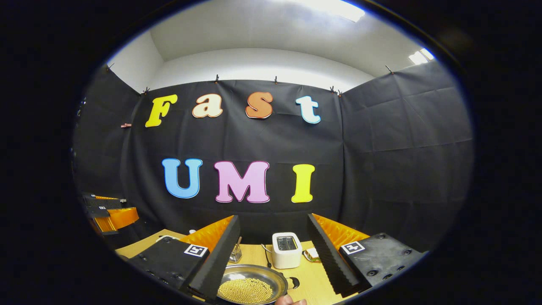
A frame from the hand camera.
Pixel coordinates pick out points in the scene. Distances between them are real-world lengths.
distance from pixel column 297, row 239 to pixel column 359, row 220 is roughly 56.8 centimetres
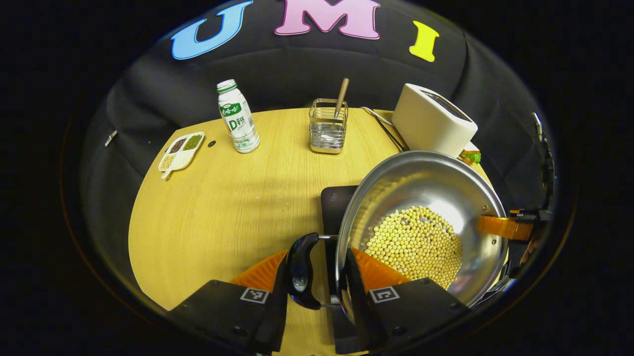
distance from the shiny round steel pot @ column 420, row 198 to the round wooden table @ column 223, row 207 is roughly 35.7 centimetres
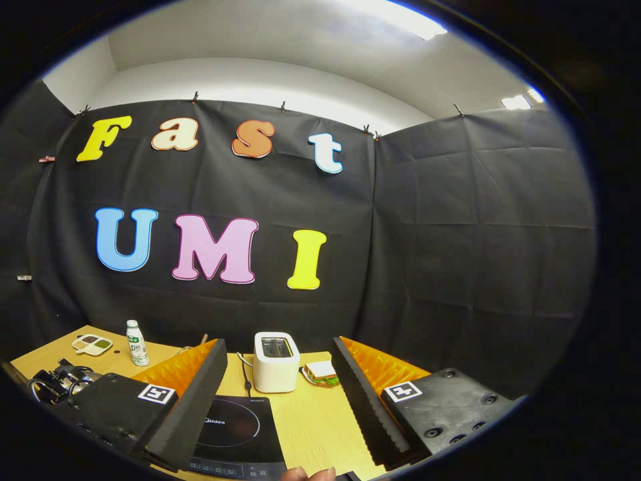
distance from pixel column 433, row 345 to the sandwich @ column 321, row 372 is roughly 55.0 centimetres
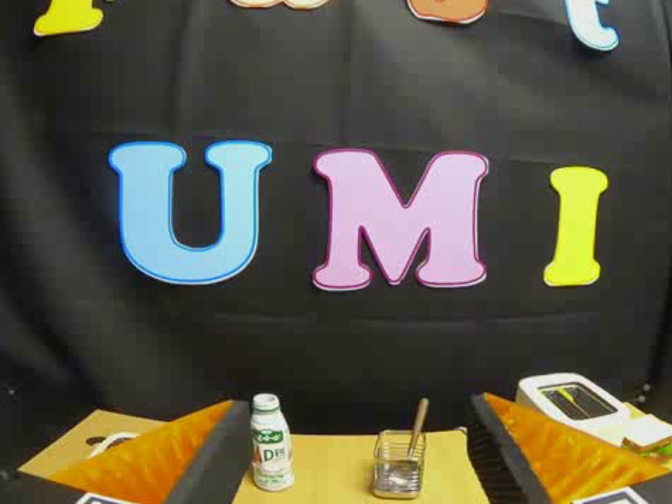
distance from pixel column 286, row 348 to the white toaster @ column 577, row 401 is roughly 56.8 centimetres
